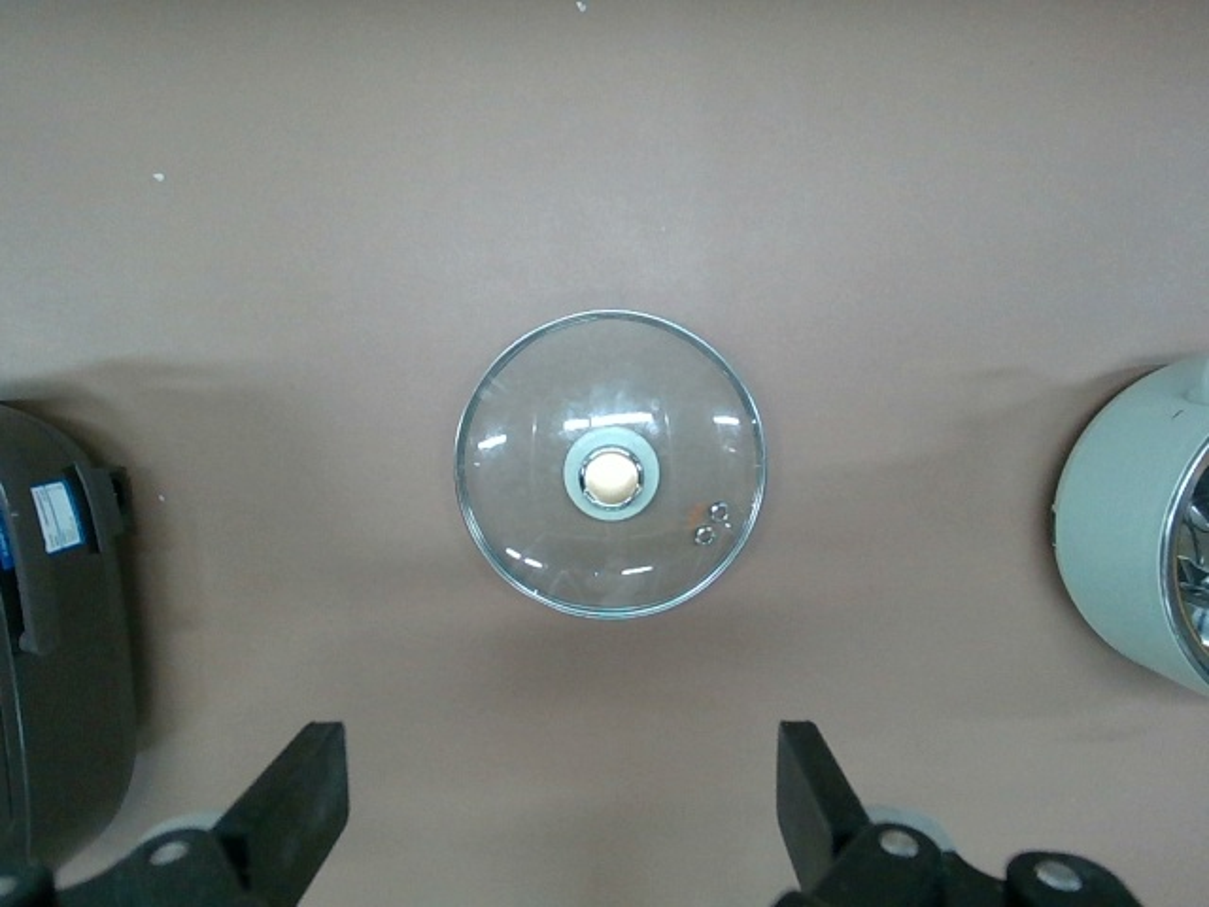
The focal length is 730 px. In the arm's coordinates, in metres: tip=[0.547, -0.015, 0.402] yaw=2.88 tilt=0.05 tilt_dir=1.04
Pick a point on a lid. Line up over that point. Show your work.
Lid: pixel (611, 477)
Going straight down, the gripper lands at: (603, 482)
Gap right in the image ≈ 0.005 m
Gap up in the image ≈ 0.003 m
Image right, in the arm's axes = (cos(yaw), sin(yaw)) = (cos(2.88), sin(2.88)) = (-0.966, 0.259)
Image up, in the arm's axes = (-sin(yaw), cos(yaw)) = (-0.259, -0.966)
Move = gap right · image right + gap up · image up = 0.005 · (-0.966, 0.259) + 0.003 · (-0.259, -0.966) = (-0.006, -0.002) m
Target = tip + move = (0.547, -0.015) + (-0.006, -0.002) = (0.541, -0.017) m
Distance to move = √((-0.006)² + (-0.002)²) = 0.006 m
Lined up already (within 0.02 m)? 0.006 < 0.02, so yes
